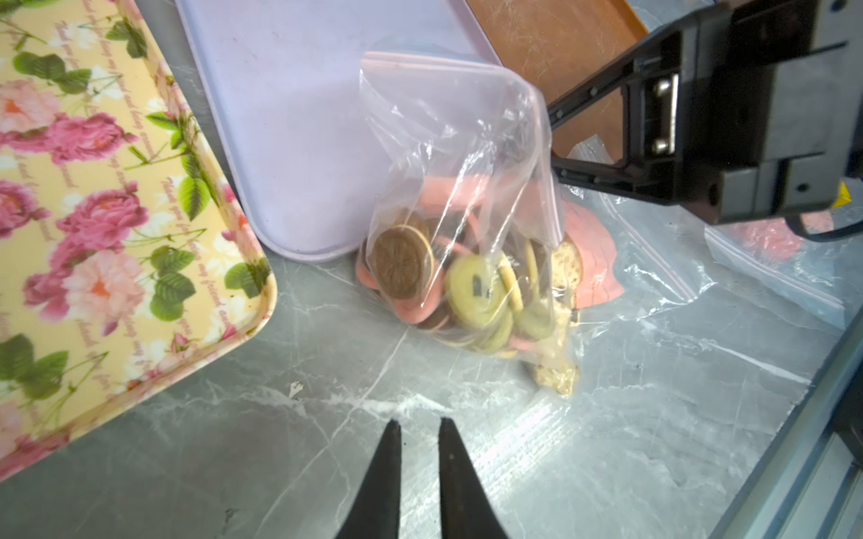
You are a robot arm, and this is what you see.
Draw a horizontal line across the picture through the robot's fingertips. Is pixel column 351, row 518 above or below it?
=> below
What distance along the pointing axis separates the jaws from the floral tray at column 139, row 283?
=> 66 millimetres
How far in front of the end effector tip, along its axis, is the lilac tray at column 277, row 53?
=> 191 millimetres
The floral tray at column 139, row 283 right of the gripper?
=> no
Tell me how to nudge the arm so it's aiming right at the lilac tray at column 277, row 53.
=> left by 102 millimetres, then up by 117 millimetres
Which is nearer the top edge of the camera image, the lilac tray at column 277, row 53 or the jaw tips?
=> the lilac tray at column 277, row 53
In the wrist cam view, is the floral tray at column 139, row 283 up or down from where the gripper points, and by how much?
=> up by 14 millimetres
